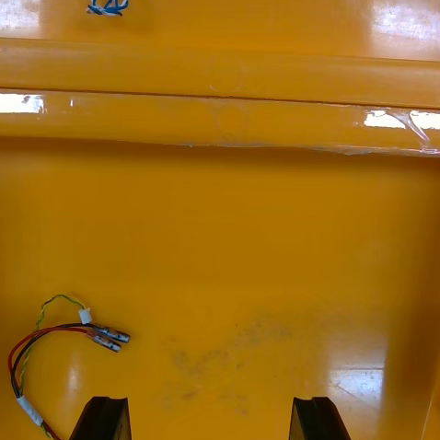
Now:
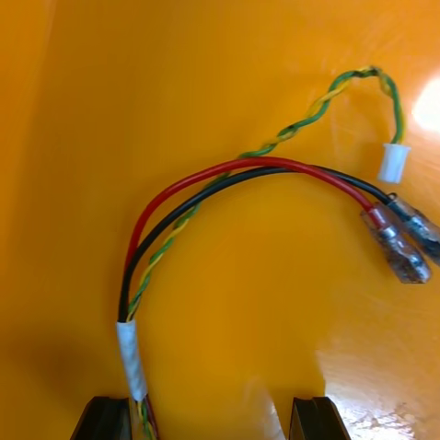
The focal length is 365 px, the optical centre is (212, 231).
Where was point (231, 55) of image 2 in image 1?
[16, 297]
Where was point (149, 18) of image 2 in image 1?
out of view
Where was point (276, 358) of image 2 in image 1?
[88, 391]
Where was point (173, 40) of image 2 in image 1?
out of view
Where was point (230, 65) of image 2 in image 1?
[18, 300]
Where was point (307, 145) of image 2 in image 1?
[57, 316]
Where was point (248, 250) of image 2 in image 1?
[56, 356]
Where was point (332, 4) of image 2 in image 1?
[41, 273]
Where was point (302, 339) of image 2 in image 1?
[94, 381]
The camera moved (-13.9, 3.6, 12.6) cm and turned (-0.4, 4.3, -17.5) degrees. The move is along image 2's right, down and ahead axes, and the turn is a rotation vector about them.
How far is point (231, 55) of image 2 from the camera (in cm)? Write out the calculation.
In image 1: (16, 297)
Lens distortion: small
Without the rotation = (16, 297) rotated by (0.4, -4.3, 17.5) degrees = (-31, 228)
Parallax in x = -31 − 231 = -262 px
Pixels from centre = -31 − 212 = -243 px
Depth = (focal length × move right − pixels from centre × move ahead) / parallax = (365 × (-13.9) − (-243) × 12.6) / (-262) = (-5073.5 − (-3061.8)) / (-262) = -2011.7 / (-262) = 7.7 cm
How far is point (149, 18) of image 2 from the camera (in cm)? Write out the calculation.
In image 1: out of view, so can't triangulate
Depth by eye ≈ 7.3 cm
